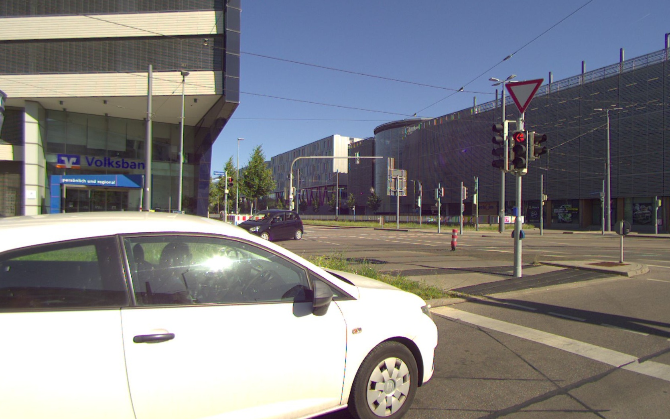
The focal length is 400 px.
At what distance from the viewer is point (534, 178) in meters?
69.2

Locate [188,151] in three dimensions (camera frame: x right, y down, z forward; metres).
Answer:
(-13.84, -5.29, 36.95)

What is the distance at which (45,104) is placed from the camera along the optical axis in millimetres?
27940

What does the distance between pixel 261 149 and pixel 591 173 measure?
5210 cm

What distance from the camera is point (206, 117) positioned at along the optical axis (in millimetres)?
31556

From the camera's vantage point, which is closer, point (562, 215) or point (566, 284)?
point (566, 284)

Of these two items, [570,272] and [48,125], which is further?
[48,125]

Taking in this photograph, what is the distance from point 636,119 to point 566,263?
59.3 metres

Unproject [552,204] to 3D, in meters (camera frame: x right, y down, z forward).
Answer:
(36.38, -0.79, 66.91)

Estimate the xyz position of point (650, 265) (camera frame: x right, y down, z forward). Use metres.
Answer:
(8.52, 1.46, 10.85)

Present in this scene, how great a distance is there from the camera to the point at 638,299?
6780 mm

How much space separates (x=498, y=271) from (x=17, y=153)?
108ft

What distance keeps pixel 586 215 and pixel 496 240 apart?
2125 inches

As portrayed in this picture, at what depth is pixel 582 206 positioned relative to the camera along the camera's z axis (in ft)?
207

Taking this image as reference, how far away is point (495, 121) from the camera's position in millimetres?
9126

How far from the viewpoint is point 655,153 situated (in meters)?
54.0

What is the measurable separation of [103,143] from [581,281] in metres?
32.6

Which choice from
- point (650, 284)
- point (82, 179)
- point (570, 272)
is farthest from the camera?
point (82, 179)

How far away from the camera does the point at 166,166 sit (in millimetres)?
33045

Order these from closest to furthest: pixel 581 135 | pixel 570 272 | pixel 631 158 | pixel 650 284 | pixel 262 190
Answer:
pixel 650 284 → pixel 570 272 → pixel 262 190 → pixel 631 158 → pixel 581 135

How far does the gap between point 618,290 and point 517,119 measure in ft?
13.3

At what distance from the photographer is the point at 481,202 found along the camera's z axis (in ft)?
261
